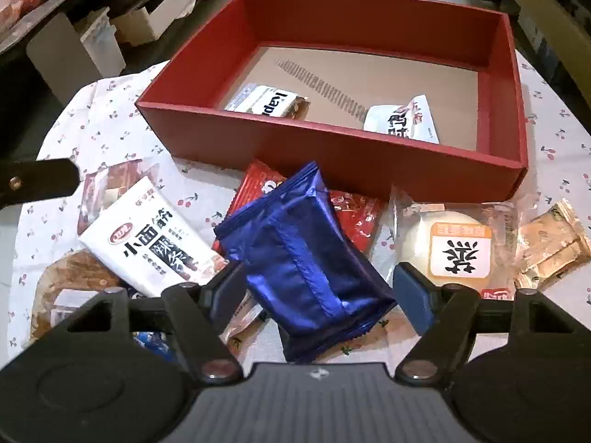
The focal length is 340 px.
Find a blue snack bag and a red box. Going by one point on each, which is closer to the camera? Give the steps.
Blue snack bag: pixel (309, 276), depth ≈ 18.7 cm
Red box: pixel (357, 161), depth ≈ 21.3 cm
Depths: 18.7 < 21.3
Closer: blue snack bag
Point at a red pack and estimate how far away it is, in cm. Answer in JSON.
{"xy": [357, 213], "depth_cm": 23.3}
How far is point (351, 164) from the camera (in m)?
0.22
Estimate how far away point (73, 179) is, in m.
0.14
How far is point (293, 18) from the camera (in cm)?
34.2
